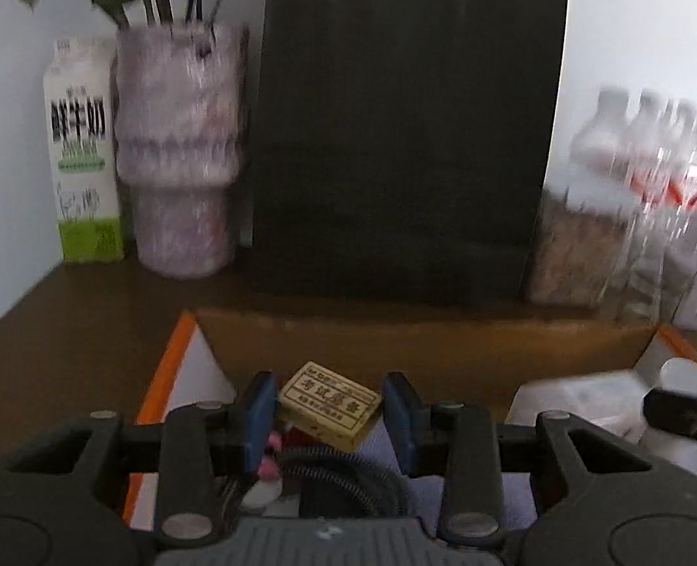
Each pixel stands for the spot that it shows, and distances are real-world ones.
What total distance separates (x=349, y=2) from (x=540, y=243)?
276 mm

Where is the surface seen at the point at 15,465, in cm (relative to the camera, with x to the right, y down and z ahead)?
(-5.9, 3.3, 6.7)

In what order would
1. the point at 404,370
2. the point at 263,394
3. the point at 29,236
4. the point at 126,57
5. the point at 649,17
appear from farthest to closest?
1. the point at 29,236
2. the point at 649,17
3. the point at 126,57
4. the point at 404,370
5. the point at 263,394

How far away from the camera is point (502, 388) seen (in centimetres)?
31.4

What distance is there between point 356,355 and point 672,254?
15.38 inches

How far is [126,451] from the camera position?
86 millimetres

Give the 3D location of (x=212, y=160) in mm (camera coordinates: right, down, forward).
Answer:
(-119, -107, 406)

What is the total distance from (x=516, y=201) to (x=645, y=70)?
0.261m

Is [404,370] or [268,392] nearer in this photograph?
[268,392]

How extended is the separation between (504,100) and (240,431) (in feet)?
1.182

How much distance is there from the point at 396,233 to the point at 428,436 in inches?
13.37

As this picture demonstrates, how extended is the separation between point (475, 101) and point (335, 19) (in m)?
0.134

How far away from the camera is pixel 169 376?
228 millimetres

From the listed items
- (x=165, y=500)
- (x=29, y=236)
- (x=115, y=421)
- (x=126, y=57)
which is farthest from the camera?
(x=29, y=236)

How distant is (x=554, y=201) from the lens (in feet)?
1.345

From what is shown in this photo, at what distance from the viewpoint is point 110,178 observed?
434 millimetres

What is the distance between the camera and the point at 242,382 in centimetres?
30.1

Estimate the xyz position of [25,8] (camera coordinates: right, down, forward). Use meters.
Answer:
(-0.392, -0.331, 0.424)

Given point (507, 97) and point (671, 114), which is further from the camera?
point (671, 114)

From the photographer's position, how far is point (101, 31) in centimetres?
44.4

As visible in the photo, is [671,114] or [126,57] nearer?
[126,57]

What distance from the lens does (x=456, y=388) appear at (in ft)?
1.022

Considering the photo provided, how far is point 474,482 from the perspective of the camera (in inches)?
2.85
